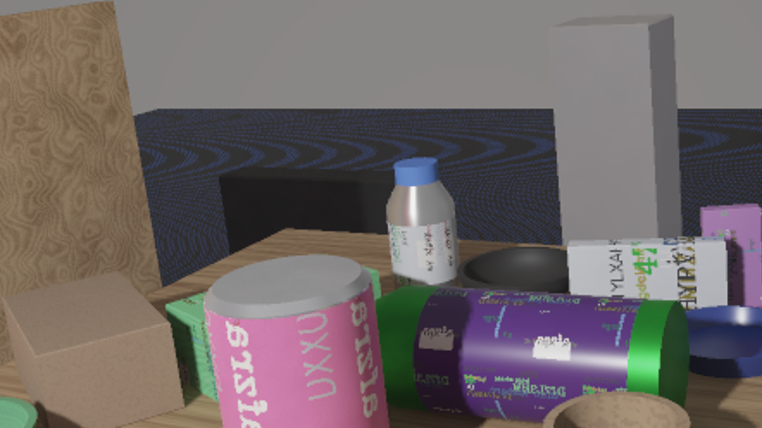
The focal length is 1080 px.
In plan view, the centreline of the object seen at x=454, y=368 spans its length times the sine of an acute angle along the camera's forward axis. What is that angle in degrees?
28
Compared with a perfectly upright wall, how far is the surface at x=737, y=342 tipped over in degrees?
90
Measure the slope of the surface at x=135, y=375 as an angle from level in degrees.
90
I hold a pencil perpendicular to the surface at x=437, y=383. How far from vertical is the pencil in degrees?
82
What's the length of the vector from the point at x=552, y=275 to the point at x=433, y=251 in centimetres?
8.6
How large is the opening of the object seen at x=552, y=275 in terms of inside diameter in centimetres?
7.7
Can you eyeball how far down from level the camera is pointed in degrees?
15
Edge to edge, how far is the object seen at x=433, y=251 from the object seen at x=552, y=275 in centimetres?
0.7
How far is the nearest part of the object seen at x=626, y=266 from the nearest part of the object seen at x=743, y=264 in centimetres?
1.1
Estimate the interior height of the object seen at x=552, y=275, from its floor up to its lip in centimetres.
2.4
